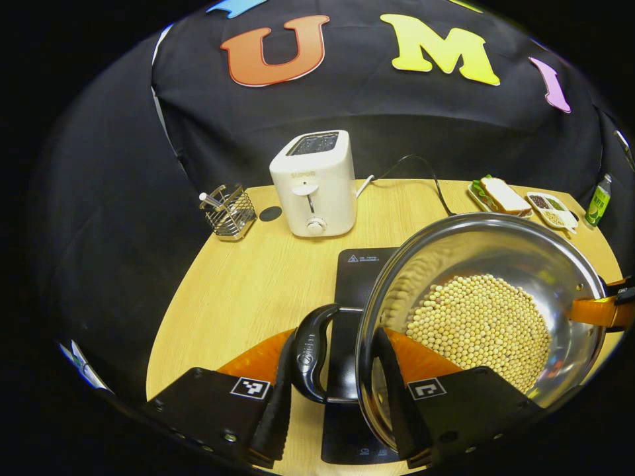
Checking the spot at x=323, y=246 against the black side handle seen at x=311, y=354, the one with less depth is the black side handle seen at x=311, y=354.
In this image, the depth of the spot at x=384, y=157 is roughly fifty-three centimetres.
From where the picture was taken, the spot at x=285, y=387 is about eight centimetres away.
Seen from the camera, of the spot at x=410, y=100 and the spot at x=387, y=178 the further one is the spot at x=387, y=178.
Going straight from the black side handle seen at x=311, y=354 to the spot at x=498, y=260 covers twenty-two centimetres.
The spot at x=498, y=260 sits seventeen centimetres from the camera.
